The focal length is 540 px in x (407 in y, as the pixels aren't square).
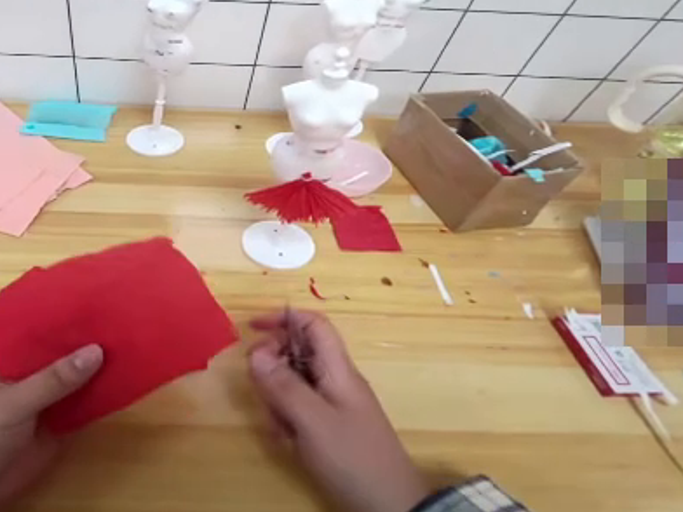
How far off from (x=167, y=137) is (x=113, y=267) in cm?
29.4

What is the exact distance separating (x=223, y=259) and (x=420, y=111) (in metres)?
0.272

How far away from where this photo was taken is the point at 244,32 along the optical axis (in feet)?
1.667

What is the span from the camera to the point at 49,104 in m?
0.540

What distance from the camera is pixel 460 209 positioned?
0.558 meters

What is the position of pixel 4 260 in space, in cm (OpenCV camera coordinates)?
(-27.2, 1.5, 42.0)

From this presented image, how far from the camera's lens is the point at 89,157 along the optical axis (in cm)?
50.8

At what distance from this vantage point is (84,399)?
308 millimetres

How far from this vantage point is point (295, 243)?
509mm

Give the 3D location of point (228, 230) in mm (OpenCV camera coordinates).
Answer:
(-99, -26, 502)

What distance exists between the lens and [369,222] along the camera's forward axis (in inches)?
21.42

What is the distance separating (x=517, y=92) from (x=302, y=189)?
0.492 meters

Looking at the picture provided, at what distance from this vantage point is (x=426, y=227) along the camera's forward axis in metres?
0.572

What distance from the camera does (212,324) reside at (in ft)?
1.074

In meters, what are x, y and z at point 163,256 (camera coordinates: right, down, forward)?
(-0.105, 0.004, 0.333)

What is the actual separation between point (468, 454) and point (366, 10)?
416 mm
